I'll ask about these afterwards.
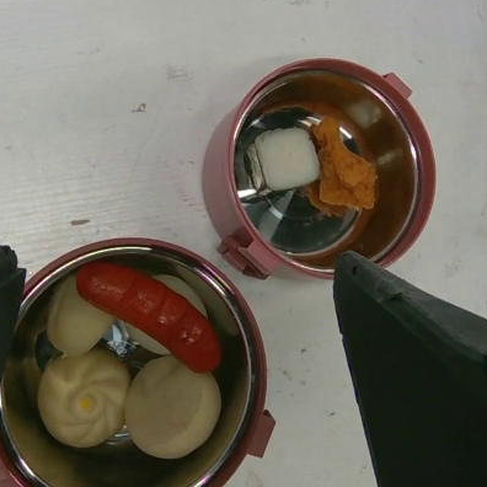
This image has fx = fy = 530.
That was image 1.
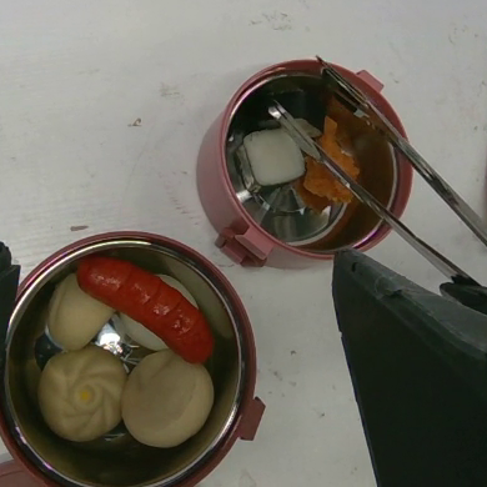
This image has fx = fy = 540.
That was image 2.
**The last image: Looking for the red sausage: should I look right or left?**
Left

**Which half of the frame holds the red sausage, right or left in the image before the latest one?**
Left

